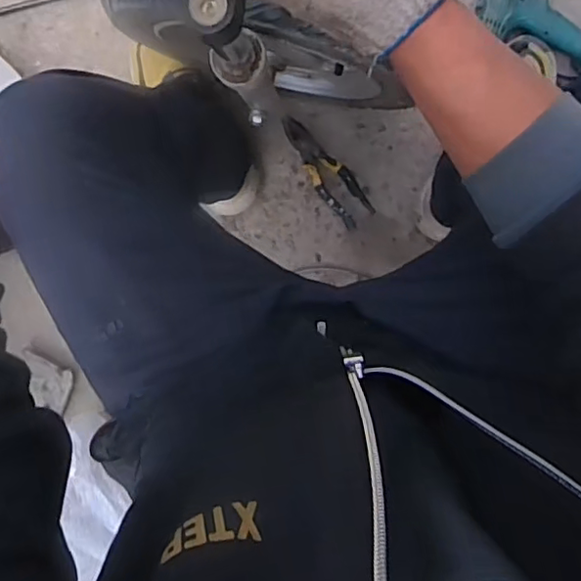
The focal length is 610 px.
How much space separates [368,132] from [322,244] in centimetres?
17.9

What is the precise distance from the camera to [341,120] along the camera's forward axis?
89.7 centimetres

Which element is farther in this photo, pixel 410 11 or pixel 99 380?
pixel 99 380

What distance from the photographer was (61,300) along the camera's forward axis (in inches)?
19.68

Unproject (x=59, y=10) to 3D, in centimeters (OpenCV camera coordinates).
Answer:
(-34.3, -41.5, 89.8)

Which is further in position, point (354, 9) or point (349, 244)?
point (349, 244)

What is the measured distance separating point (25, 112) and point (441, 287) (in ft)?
1.14

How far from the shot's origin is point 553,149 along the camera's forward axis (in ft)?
1.11

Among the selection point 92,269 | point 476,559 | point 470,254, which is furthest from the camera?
point 92,269

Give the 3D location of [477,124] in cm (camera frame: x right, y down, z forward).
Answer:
(11.1, -9.8, 35.8)

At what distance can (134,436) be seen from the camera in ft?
1.81

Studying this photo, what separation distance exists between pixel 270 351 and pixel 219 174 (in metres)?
0.32

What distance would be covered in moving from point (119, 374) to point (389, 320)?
9.17 inches

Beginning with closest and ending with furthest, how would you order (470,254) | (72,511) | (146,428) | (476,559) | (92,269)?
(476,559), (470,254), (92,269), (146,428), (72,511)

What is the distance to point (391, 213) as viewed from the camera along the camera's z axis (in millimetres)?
923

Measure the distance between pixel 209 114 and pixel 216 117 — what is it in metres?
0.03

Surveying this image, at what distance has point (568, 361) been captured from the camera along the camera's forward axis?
0.35 meters

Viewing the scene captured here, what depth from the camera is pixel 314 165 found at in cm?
89.9

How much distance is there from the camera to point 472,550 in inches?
9.08

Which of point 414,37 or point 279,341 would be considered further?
point 279,341

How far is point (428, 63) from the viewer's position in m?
0.35

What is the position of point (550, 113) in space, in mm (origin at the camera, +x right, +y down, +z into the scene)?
(146, -99, 341)

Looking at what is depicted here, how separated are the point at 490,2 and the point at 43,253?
67.3 cm
